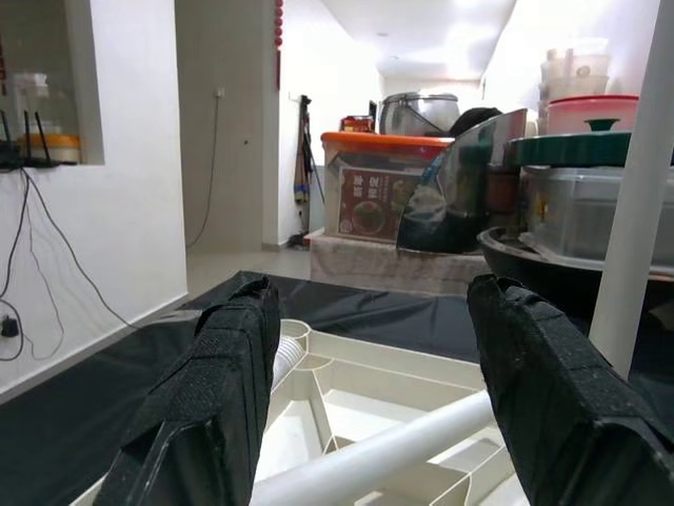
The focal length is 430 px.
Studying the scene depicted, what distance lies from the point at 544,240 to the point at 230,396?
784mm

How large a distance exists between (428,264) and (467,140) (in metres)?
0.31

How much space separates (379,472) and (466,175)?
927 mm

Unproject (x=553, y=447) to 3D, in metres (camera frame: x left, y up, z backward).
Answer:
(-0.033, -0.030, -0.067)

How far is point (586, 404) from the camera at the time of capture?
6.0 cm

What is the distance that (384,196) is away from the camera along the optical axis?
43.32 inches

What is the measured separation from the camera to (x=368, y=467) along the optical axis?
0.21m

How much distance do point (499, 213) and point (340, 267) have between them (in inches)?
16.92

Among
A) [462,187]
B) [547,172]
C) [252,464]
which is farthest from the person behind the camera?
[462,187]

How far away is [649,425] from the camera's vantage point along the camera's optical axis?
0.187 feet

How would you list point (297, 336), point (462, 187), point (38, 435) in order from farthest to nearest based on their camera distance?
point (462, 187)
point (297, 336)
point (38, 435)

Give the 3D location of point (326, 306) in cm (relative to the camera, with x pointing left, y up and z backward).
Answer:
(2.0, -8.3, -65.3)

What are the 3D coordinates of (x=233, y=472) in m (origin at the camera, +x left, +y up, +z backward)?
(0.016, -0.034, -0.066)

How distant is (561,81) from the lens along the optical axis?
1.18 meters

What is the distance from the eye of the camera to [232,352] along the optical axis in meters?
0.07

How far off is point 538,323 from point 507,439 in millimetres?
25

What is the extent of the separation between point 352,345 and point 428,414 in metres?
0.20

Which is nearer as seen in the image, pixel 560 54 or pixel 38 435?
pixel 38 435

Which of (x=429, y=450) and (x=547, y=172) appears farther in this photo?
(x=547, y=172)

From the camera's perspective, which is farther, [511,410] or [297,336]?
[297,336]

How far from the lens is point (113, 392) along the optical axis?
1.349 feet

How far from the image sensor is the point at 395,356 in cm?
43.7

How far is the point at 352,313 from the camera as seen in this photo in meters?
0.63
